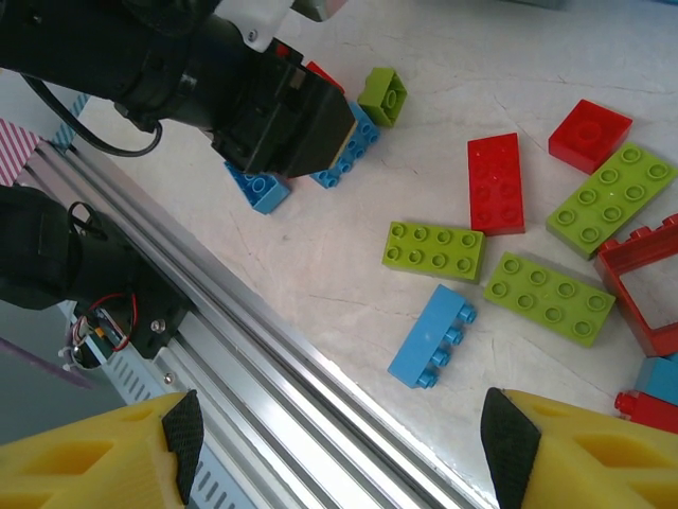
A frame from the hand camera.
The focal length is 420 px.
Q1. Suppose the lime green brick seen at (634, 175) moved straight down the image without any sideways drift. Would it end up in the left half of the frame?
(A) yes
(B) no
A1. B

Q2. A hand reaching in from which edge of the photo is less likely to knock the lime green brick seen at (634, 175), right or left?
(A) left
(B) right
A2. A

